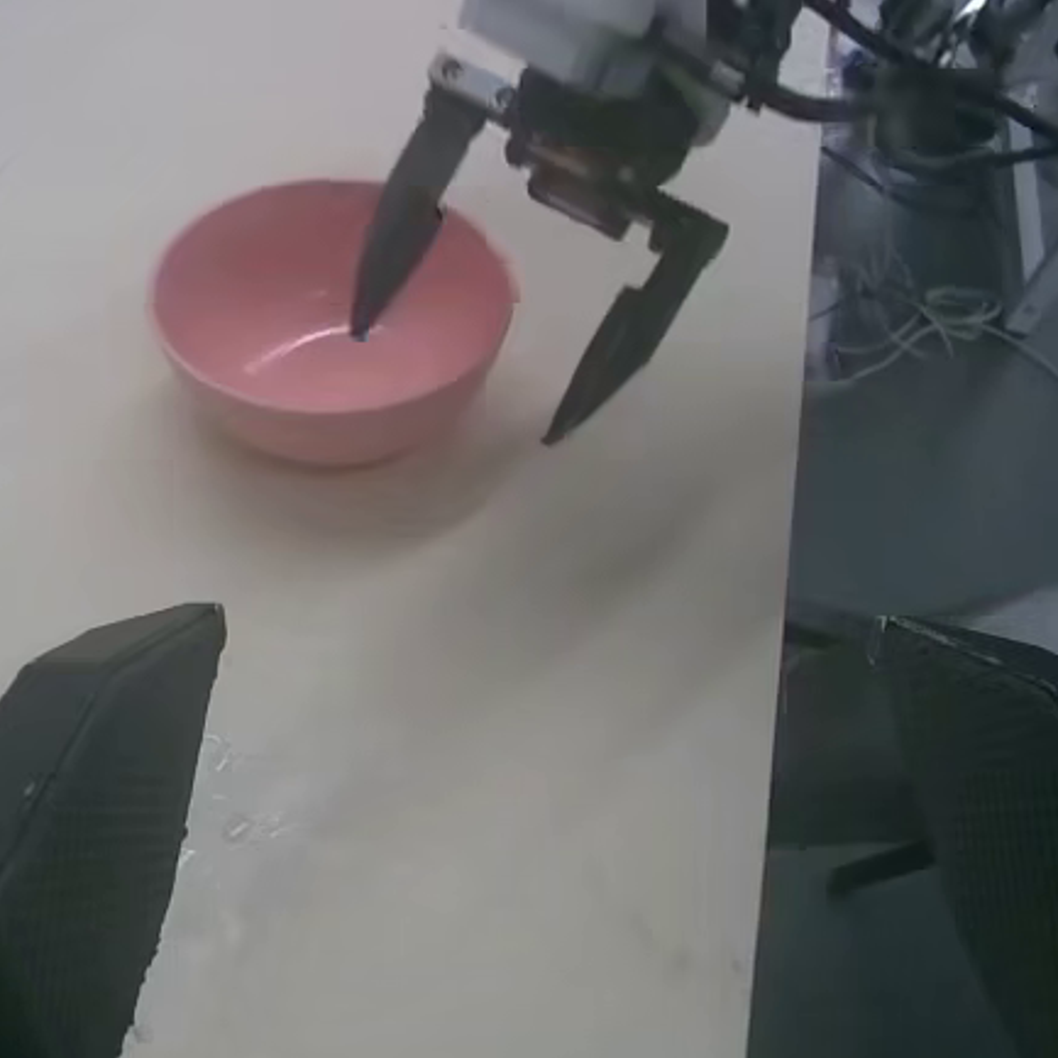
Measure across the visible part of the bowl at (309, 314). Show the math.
Real size ≈ 12.4 cm
Edge pixels: (162, 264), (485, 375)
Size in pixels = √((485 − 162)² + (375 − 264)²) = 342 px
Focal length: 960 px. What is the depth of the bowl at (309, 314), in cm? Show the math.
Depth = focal length × real size ÷ size in pixels = 960 × 12.4 ÷ 342 = 34.8 cm
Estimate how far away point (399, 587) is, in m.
0.332
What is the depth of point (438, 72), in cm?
26.1
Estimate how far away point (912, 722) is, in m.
0.094
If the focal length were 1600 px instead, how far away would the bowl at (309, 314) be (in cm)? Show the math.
Depth = focal length × real size ÷ size in pixels = 1600 × 12.4 ÷ 342 = 58.0 cm
